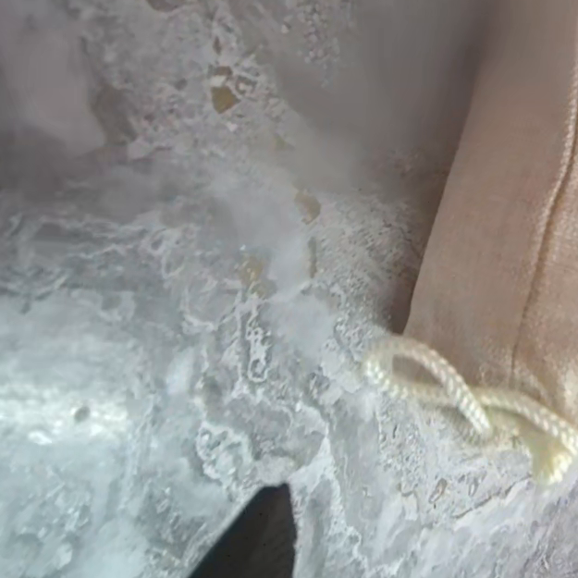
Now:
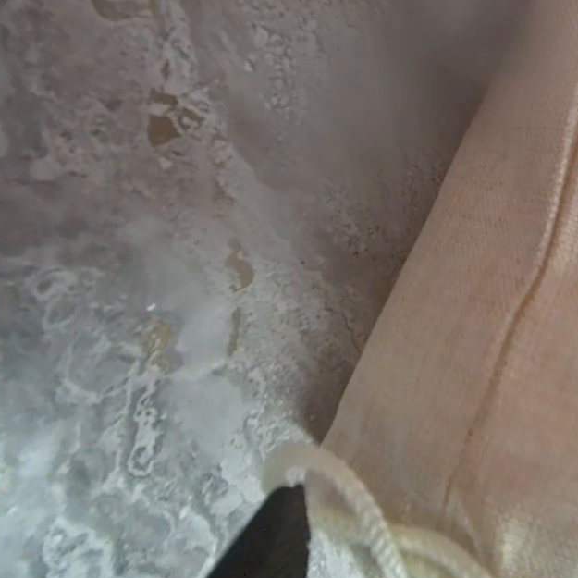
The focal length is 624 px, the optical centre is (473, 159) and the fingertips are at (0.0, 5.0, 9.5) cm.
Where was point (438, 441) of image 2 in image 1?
[500, 319]
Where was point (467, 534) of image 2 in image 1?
[534, 388]
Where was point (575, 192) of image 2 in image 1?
out of view
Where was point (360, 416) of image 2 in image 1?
[431, 309]
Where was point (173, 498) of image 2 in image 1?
[288, 396]
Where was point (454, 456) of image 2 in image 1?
[515, 329]
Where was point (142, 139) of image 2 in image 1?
[210, 109]
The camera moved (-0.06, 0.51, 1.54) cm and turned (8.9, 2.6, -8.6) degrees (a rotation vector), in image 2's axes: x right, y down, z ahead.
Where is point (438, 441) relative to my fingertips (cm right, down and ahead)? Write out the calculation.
Match in image 1: (500, 319)
Lens distortion: small, but non-square pixels can throw off triangulation
Estimated depth ≈ 11.4 cm
Right of the camera ≈ -0.6 cm
Down from the camera ≈ 4.8 cm
Offset = (right, down, depth) - fingertips = (-0.6, 4.8, 11.4) - (0.0, 5.0, 9.5) = (-0.6, -0.2, 1.9) cm
Would the fingertips close on that exact spot? no
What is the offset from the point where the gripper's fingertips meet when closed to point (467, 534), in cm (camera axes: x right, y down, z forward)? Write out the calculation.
Match in image 1: (534, 388)
Lens distortion: small, but non-square pixels can throw off triangulation
Estimated depth ≈ 10.6 cm
Right of the camera ≈ -0.1 cm
Down from the camera ≈ 6.0 cm
Offset = (right, down, depth) - fingertips = (-0.1, 6.0, 10.6) - (0.0, 5.0, 9.5) = (-0.1, 1.0, 1.1) cm
Would the fingertips close on that exact spot? maybe
